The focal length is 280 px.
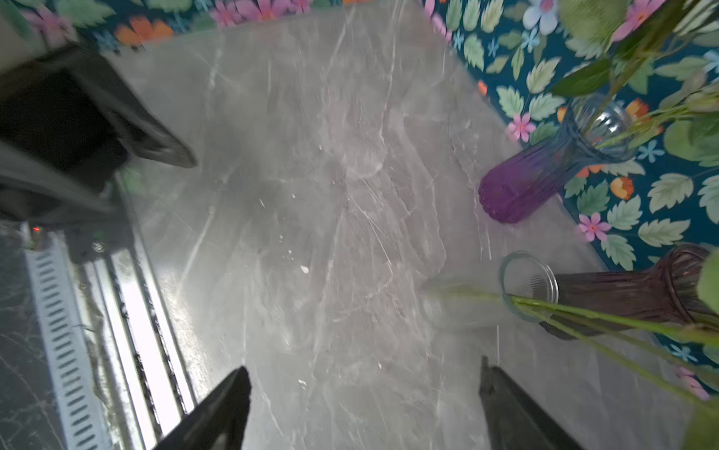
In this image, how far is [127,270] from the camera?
1.316 ft

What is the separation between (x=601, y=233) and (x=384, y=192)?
453 mm

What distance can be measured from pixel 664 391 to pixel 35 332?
0.97 meters

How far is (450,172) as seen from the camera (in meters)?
0.56

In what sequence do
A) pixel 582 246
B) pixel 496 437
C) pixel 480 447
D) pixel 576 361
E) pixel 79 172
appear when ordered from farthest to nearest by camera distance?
pixel 582 246, pixel 576 361, pixel 480 447, pixel 79 172, pixel 496 437

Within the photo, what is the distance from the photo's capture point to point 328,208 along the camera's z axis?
486 mm

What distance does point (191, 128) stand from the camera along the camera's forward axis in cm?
48.7

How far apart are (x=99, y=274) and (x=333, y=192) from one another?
1.151 ft

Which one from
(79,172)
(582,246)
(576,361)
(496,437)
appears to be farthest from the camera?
(582,246)

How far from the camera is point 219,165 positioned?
0.47 m

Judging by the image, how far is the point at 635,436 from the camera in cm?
45.4

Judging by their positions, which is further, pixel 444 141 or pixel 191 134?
pixel 444 141

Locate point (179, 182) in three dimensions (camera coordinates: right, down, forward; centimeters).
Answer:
(-28.8, -6.4, 45.4)

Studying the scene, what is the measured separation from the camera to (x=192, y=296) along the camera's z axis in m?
0.41

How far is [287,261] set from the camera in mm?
445

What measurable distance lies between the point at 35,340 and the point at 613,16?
699mm

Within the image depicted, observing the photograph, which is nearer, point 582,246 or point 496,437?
point 496,437

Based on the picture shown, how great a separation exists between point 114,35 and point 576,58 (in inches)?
34.27

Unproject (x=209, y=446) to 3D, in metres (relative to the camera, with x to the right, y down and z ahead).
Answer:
(-0.042, 0.058, 0.079)

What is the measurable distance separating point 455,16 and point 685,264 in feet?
2.08

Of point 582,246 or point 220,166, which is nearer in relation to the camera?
point 220,166

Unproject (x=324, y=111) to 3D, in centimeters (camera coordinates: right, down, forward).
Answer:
(-6.6, -21.0, 54.9)

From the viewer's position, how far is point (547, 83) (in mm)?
546
